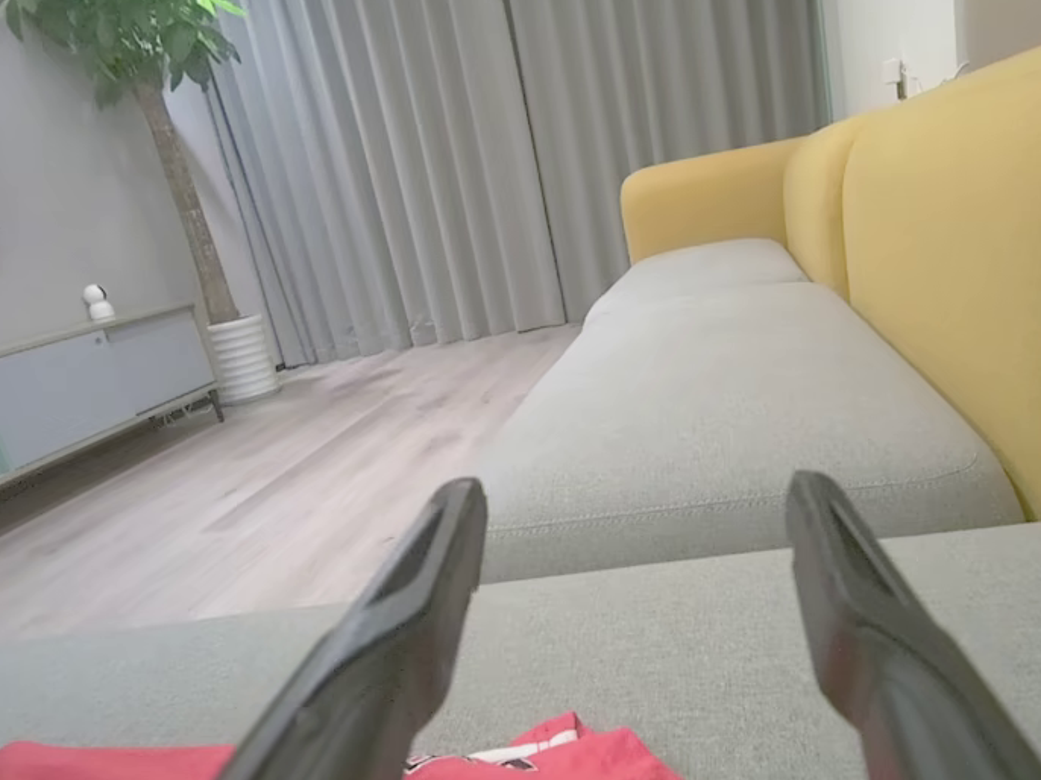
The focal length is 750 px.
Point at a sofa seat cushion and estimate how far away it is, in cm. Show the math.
Location: (729, 389)
Endpoints: (487, 449), (941, 398)
Span in the image = sqrt((941 - 487)^2 + (449 - 398)^2) = 457 px
Physical span ≈ 50.6 cm
Depth = focal length * physical span / span in the image = 750 * 50.6 / 457 = 83.0 cm
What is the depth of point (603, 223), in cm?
382.3
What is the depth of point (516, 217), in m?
3.846
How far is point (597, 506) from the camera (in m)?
0.694
